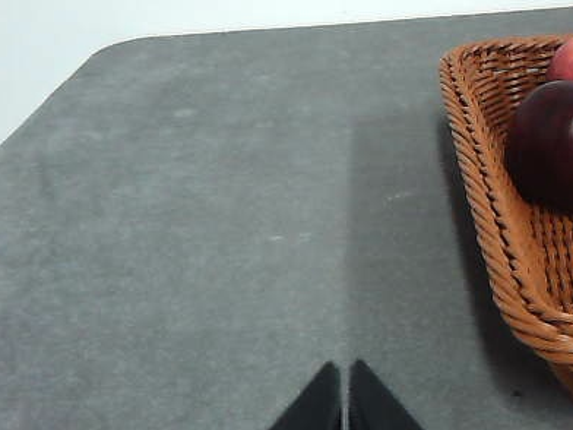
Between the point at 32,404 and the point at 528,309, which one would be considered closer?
the point at 528,309

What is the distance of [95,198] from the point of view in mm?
435

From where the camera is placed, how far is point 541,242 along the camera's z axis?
1.042ft

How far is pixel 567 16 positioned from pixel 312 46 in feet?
0.85

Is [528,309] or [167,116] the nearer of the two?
[528,309]

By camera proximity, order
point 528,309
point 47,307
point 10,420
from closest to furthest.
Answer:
point 528,309
point 10,420
point 47,307

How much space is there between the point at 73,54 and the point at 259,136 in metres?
0.35

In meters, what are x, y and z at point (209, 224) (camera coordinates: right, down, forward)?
(-0.045, 0.006, 0.393)

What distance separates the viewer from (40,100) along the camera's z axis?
2.560 ft

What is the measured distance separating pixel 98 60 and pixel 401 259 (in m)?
0.48

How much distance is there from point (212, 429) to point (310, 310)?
0.08 metres

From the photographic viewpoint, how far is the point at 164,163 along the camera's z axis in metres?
0.47

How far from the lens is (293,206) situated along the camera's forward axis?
1.307 ft

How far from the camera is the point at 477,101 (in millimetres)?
397

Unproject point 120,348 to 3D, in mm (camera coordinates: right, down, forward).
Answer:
(-75, 61, 311)

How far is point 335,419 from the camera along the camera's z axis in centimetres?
10.2

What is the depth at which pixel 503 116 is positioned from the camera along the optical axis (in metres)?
0.42

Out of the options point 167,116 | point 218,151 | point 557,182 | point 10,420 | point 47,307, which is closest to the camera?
point 10,420

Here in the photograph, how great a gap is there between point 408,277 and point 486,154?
7.3 cm

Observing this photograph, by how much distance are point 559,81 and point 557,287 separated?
0.375ft

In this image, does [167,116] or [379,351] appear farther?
[167,116]

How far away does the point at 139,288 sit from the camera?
1.140 feet

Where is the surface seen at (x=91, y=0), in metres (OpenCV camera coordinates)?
(-0.202, -0.224, 0.720)
